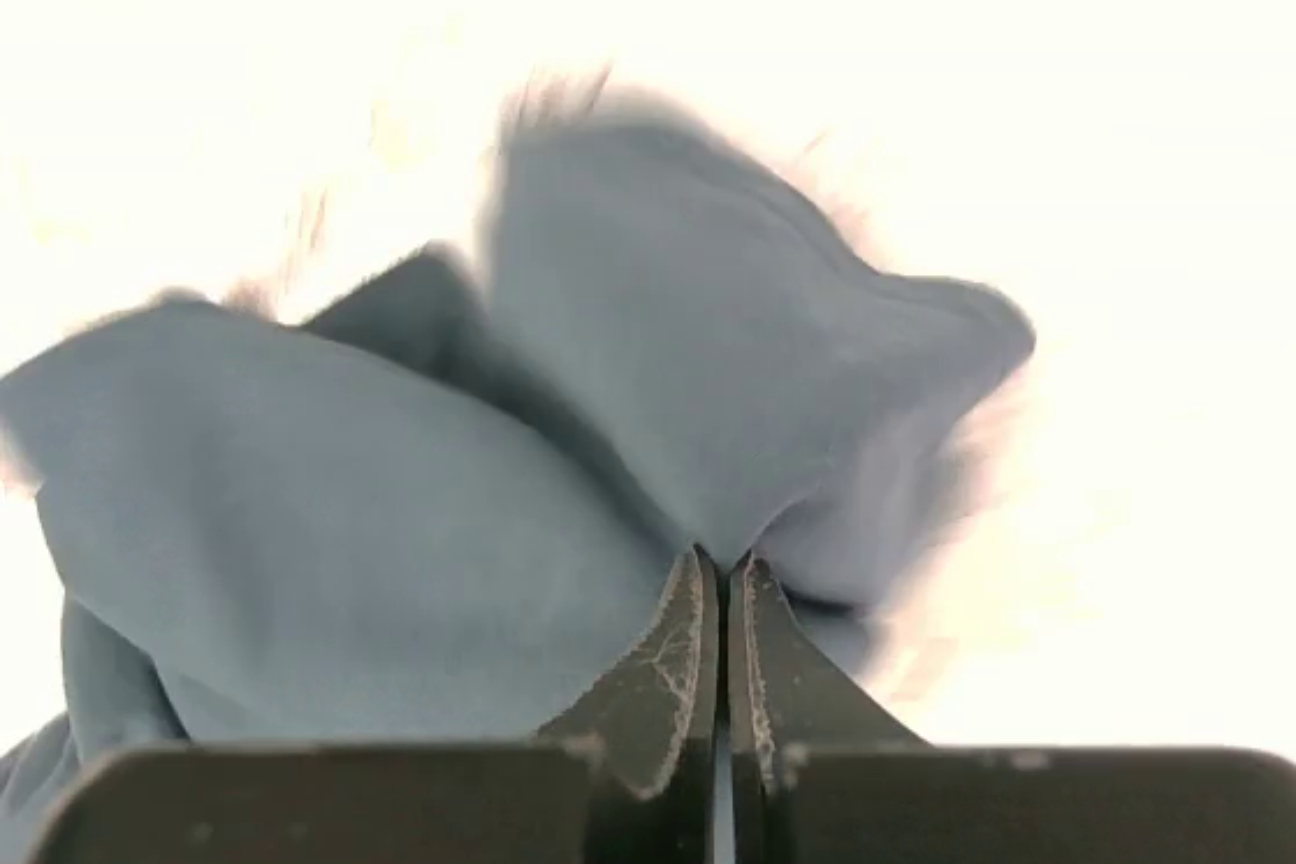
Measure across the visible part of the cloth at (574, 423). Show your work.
Physical size ≈ 28.3 cm
Edges: (54, 556), (1018, 310)
Size in pixels = √((1018 − 54)² + (556 − 310)²) = 995 px
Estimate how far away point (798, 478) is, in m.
0.205
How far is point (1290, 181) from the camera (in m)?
0.310
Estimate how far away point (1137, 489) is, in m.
0.316
